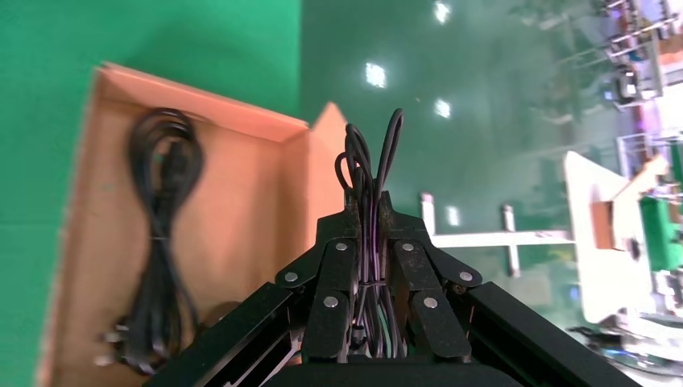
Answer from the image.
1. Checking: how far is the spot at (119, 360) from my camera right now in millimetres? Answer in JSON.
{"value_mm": 272}
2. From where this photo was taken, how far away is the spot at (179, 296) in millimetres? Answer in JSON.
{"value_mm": 299}
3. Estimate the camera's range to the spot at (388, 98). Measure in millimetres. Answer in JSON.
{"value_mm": 1430}
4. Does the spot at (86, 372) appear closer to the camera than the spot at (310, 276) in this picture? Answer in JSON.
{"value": false}
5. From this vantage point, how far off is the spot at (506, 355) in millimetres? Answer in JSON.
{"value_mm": 87}
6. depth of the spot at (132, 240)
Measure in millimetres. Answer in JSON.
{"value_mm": 290}
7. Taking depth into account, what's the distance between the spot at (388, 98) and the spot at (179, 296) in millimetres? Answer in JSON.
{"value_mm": 1273}
